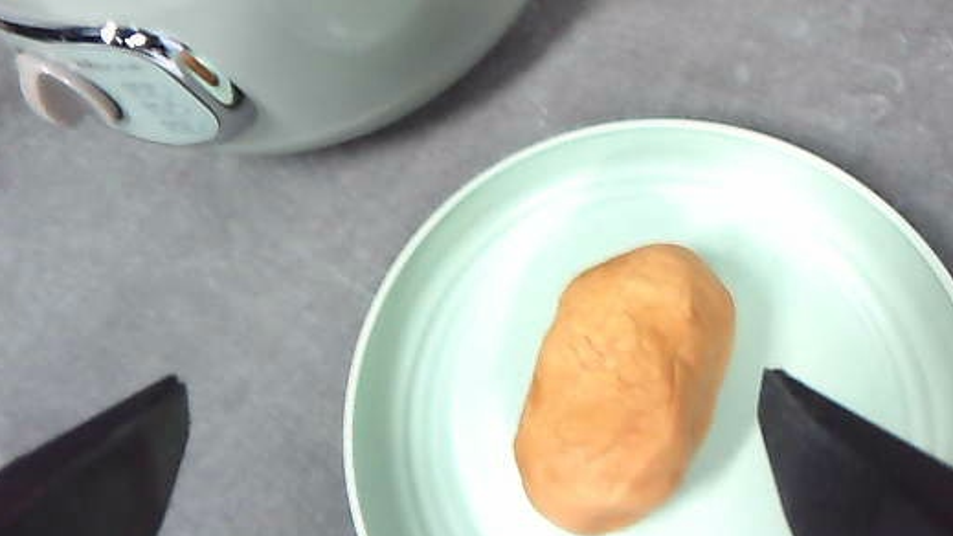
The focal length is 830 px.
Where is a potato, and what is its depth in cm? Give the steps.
Location: (636, 349)
Edges: (580, 534), (668, 244)
Size in pixels = √((668 − 580)² + (534 − 244)²) = 303 px
Actual size ≈ 8.9 cm
Distance from the camera = focal length × actual size / size in pixels = 830 × 8.9 / 303 = 24.4 cm
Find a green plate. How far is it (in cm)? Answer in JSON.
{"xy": [849, 303], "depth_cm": 27.2}
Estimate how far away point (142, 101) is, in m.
0.29
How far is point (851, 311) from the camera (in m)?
0.27
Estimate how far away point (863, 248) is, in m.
0.27
